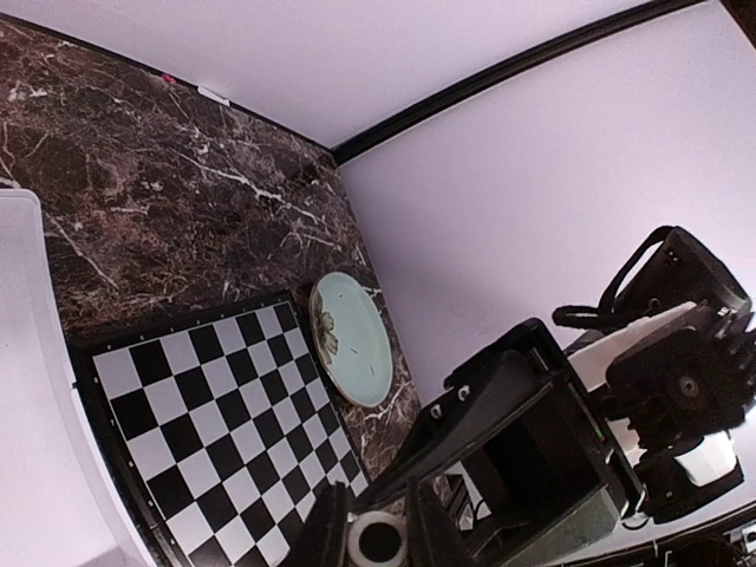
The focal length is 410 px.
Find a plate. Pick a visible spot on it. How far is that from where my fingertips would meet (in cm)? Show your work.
Where the fingertips would meet: at (377, 500), depth ≈ 9.2 cm
Plate: at (350, 336), depth ≈ 57.6 cm
Forward = object depth − fingertip depth = 57.6 − 9.2 = 48.4 cm
Right of the fingertips ≈ -2.7 cm
Down from the fingertips ≈ 1.8 cm
Distance = √(forward² + right² + down²) = √(48.4² + (-2.7)² + 1.8²) = 48.5 cm
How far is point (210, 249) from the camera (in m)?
0.409
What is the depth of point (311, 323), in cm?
48.5
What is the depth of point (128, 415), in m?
0.247
